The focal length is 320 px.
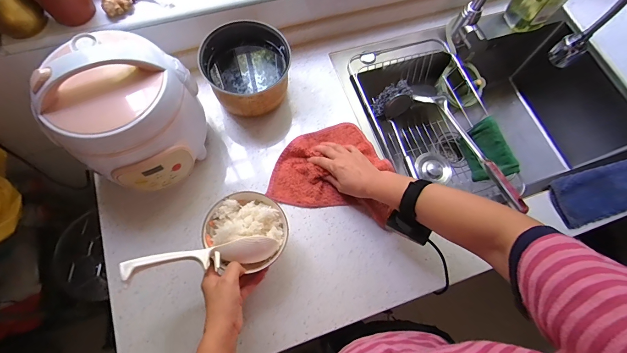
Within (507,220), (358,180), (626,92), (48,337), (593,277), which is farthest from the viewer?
(48,337)

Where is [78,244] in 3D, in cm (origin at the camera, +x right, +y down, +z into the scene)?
(-64.0, 18.5, 86.1)

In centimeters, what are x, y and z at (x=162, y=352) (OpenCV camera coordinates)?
(-23.9, 27.8, 50.0)

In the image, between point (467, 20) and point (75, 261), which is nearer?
point (467, 20)

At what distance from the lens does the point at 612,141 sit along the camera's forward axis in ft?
2.981

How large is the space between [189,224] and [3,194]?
0.451 meters

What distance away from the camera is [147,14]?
0.582 m

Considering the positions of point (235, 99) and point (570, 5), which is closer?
point (235, 99)

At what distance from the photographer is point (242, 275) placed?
45.3 cm

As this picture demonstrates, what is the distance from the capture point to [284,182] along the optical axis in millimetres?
607

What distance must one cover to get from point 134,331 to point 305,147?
42.5 cm

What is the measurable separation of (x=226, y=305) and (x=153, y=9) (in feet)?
1.766

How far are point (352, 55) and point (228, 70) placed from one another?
11.21 inches

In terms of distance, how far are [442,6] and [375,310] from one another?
0.741 m

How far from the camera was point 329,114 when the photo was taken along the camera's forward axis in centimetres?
68.0

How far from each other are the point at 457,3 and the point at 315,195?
2.031ft

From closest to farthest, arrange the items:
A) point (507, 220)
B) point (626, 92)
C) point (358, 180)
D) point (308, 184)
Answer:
point (507, 220), point (358, 180), point (308, 184), point (626, 92)

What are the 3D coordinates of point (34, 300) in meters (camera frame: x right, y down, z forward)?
(-0.720, 0.321, 0.816)

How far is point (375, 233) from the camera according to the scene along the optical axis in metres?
0.591

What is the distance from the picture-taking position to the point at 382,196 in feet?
1.677

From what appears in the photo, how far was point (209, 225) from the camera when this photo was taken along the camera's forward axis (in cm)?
49.6

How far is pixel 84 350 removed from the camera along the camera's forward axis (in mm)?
1147

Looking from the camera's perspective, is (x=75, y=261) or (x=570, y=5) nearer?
(x=75, y=261)
